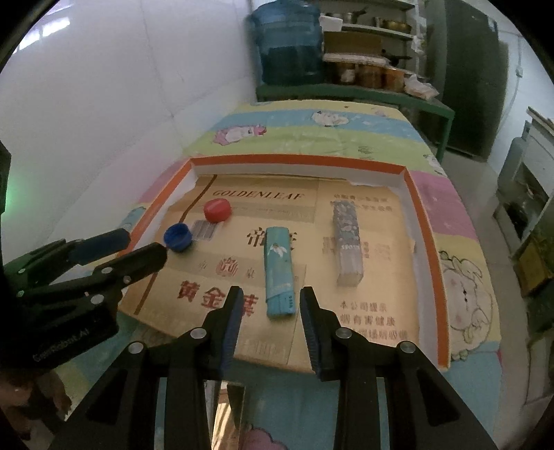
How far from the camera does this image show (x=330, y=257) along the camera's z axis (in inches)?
7.31

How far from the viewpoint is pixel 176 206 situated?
25.7 cm

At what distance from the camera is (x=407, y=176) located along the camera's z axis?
0.212m

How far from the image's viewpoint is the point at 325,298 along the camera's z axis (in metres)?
0.164

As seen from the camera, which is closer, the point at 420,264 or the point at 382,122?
the point at 420,264

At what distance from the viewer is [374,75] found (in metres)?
0.586

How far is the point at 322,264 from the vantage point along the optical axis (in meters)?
0.183

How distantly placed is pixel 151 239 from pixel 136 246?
23 millimetres

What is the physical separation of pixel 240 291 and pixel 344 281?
9.1 centimetres

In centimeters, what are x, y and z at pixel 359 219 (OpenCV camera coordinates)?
(9.0, -1.9, 21.1)

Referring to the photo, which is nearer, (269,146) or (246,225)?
(246,225)

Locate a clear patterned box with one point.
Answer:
[347, 244]

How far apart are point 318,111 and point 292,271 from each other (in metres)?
0.451

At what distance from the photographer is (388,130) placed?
1.200 ft

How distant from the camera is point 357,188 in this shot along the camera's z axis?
0.797 feet

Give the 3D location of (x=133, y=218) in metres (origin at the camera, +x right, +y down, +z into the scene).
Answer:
(-0.207, -0.027, 0.268)

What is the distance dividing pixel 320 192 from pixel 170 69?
1.283ft

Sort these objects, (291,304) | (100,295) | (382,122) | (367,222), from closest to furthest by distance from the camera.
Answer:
(100,295) < (291,304) < (367,222) < (382,122)
